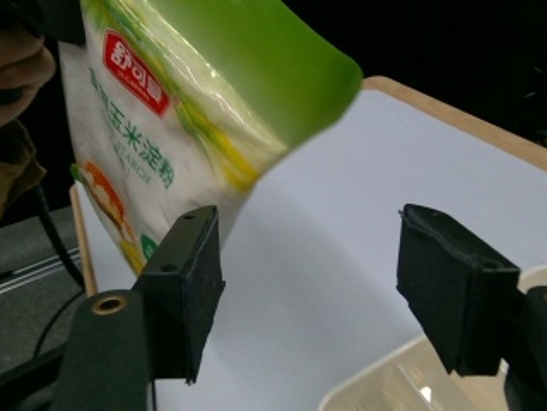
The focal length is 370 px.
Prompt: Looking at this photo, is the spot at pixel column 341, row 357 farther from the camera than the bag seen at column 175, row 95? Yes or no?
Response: Yes

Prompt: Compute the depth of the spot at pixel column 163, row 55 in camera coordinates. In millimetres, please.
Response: 133

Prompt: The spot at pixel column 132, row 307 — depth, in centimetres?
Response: 6.5

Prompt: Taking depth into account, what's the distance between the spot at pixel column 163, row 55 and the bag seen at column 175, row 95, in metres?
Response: 0.014

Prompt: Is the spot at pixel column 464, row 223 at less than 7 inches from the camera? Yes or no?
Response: No

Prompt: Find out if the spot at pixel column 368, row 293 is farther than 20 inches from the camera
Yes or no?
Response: No

